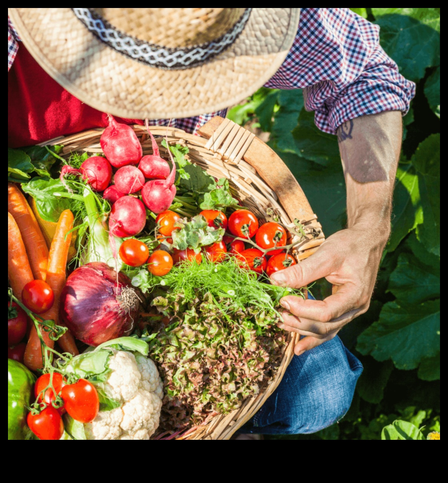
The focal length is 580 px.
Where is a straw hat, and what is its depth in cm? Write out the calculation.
Pixel: (158, 54)
Endpoints: (30, 51), (286, 54)
Size in the image = √((286 - 30)² + (54 - 51)²) = 256 px
Actual size ≈ 26.6 cm
Distance from the camera = focal length · actual size / size in the image = 580 · 26.6 / 256 = 60.3 cm
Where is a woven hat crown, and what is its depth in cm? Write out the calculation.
Pixel: (171, 24)
Endpoints: (90, 9), (234, 25)
Size in the image = √((234 - 90)² + (25 - 9)²) = 145 px
Actual size ≈ 14.3 cm
Distance from the camera = focal length · actual size / size in the image = 580 · 14.3 / 145 = 57.2 cm
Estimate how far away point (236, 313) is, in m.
0.808
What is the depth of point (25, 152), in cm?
79.5
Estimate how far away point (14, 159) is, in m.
0.780
